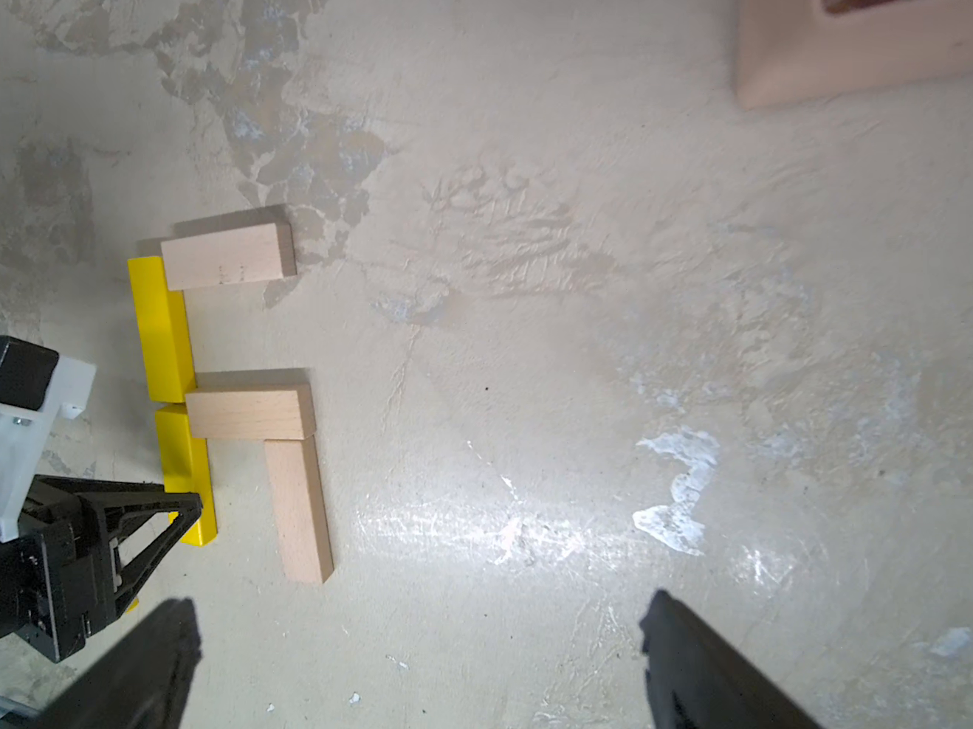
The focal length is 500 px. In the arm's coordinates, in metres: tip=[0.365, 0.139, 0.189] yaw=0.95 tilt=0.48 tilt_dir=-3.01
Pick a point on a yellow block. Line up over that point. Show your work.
Yellow block: at (163, 329)
Going straight down, the gripper lands at: (535, 422)
Offset right in the image ≈ -0.237 m
Offset up in the image ≈ 0.039 m
Image right, in the arm's axes = (cos(yaw), sin(yaw)) = (cos(0.95), sin(0.95)) = (0.582, 0.813)
Image up, in the arm's axes = (-sin(yaw), cos(yaw)) = (-0.813, 0.582)
Move = offset right × image right + offset up × image up = -0.237 × (0.582, 0.813) + 0.039 × (-0.813, 0.582) = (-0.170, -0.170) m
Target = tip + move = (0.365, 0.139) + (-0.170, -0.170) = (0.195, -0.031) m
Length of the move = √((-0.170)² + (-0.170)²) = 0.240 m
Lined up to begin with (within 0.02 m)? 0.240 ≥ 0.02, so no
